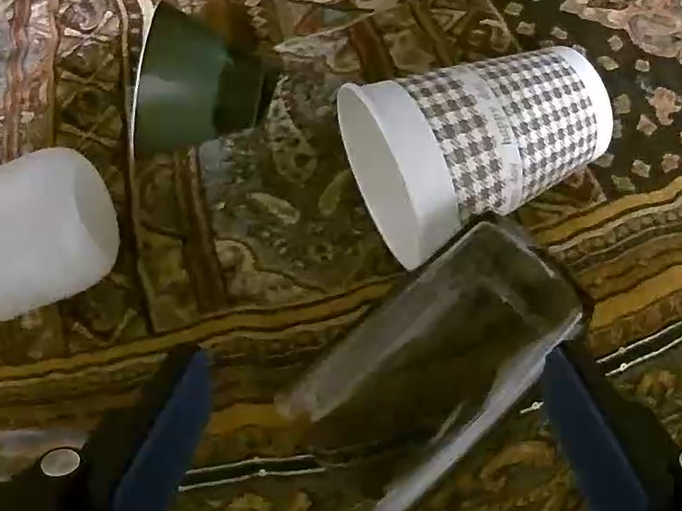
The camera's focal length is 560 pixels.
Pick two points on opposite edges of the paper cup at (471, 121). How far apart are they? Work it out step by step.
True span ≈ 5.5 cm
Edge pixels: (443, 69), (518, 206)
Span in the image = √((518 - 443)² + (206 - 69)²) = 156 px
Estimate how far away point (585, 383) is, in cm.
9.1
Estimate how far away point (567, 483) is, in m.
0.185
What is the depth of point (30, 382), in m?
0.221
